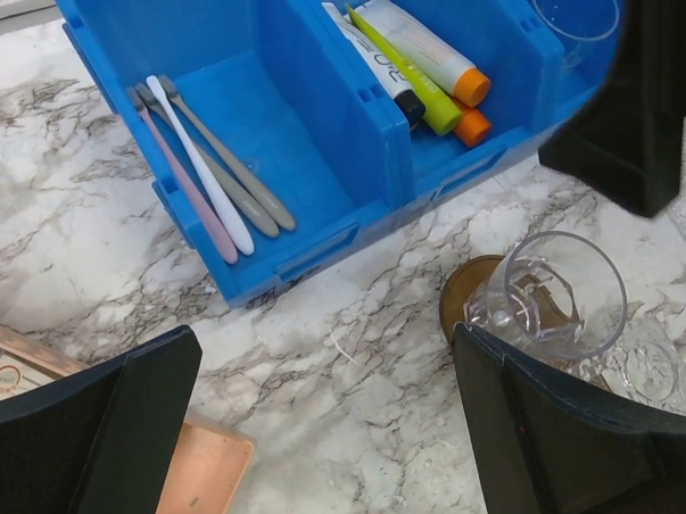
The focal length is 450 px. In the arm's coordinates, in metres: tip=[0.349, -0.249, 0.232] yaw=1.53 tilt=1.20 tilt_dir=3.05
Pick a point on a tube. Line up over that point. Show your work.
Tube: pixel (445, 65)
Going straight down, the gripper lands at: (297, 389)
Gap right in the image ≈ 0.119 m
Gap up in the image ≈ 0.276 m
Image right, in the arm's axes = (cos(yaw), sin(yaw)) = (cos(1.53), sin(1.53)) = (0.041, 0.999)
Image up, in the arm's axes = (-sin(yaw), cos(yaw)) = (-0.999, 0.041)
Move = gap right * image right + gap up * image up = 0.119 * (0.041, 0.999) + 0.276 * (-0.999, 0.041) = (-0.271, 0.130) m
Target = tip + move = (0.349, -0.249) + (-0.271, 0.130) = (0.078, -0.119) m
Distance to move = sqrt((-0.271)^2 + 0.130^2) = 0.301 m
Already lined up (within 0.02 m)? 0.301 >= 0.02, so no
